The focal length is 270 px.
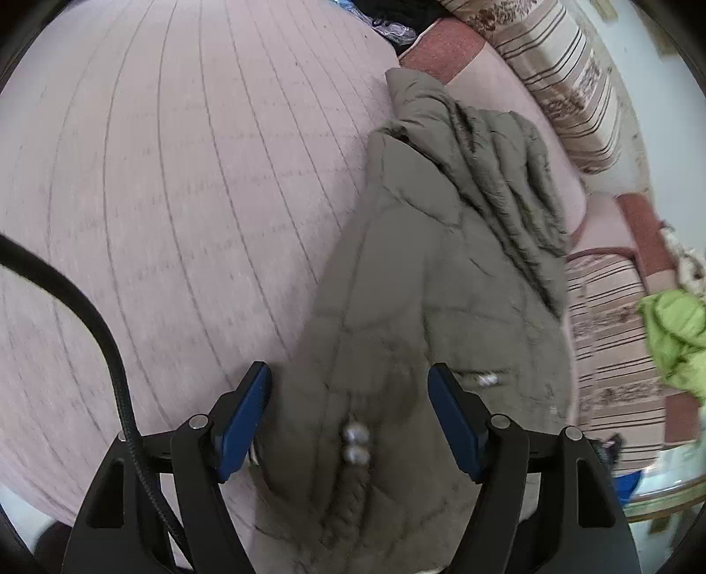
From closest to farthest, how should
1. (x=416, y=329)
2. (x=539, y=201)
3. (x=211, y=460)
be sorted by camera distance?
(x=211, y=460) < (x=416, y=329) < (x=539, y=201)

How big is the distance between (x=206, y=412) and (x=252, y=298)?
5.7 cm

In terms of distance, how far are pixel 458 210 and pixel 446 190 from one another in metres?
0.025

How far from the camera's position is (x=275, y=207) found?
144 millimetres

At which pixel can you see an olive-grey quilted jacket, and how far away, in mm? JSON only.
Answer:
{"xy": [441, 265], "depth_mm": 179}

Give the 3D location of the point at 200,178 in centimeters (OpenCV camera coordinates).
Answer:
(-8.1, -6.1, 11.8)

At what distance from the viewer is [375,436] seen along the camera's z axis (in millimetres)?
107

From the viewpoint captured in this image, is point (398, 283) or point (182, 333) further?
point (398, 283)

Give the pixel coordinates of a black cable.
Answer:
[110,362]

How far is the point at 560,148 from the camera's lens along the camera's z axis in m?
0.520

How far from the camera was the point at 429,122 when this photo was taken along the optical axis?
0.222 meters

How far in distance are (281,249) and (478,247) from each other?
18.6cm

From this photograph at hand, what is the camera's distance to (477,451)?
6.2 cm

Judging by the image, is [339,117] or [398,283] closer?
[398,283]

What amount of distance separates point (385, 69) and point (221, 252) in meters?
0.418

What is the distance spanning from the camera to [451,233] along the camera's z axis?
19.7cm

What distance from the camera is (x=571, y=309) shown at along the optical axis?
0.724 m

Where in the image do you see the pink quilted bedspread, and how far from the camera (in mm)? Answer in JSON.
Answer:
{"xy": [177, 177], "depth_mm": 110}

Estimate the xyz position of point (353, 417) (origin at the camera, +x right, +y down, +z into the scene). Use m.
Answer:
(0.001, 0.051, 0.104)

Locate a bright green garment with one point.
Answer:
(675, 336)

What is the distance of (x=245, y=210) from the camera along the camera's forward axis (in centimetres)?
13.2
